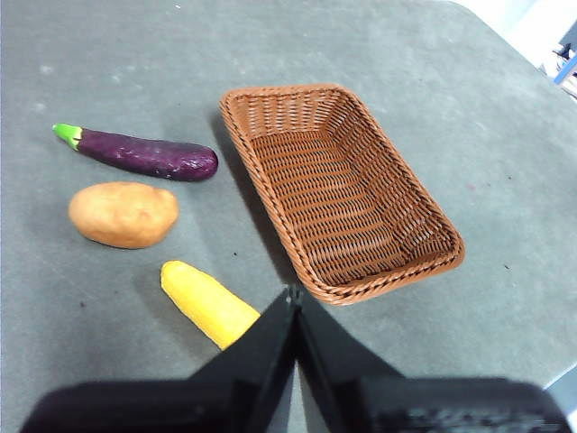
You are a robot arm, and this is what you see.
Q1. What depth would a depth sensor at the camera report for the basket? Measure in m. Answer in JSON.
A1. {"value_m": 0.510}

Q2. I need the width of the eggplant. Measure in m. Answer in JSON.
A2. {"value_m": 0.038}

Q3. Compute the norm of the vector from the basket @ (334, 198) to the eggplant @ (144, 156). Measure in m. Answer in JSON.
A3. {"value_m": 0.226}

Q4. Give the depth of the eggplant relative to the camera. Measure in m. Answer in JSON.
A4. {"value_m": 0.436}

